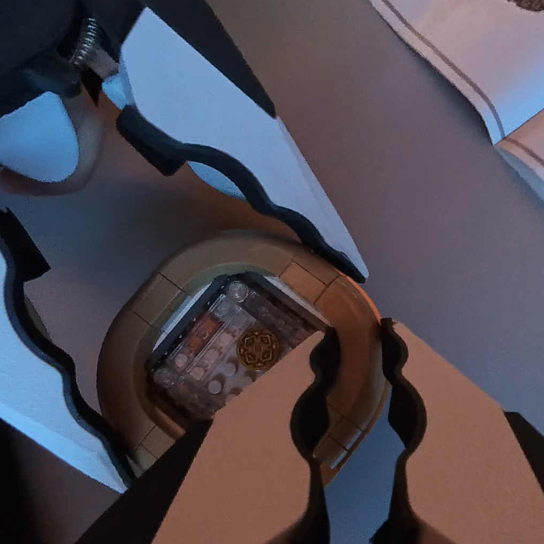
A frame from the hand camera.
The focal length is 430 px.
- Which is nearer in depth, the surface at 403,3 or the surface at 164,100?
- The surface at 164,100 is closer to the camera.
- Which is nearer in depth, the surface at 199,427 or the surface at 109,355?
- The surface at 199,427 is closer to the camera.
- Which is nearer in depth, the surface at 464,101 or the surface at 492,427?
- The surface at 492,427 is closer to the camera.
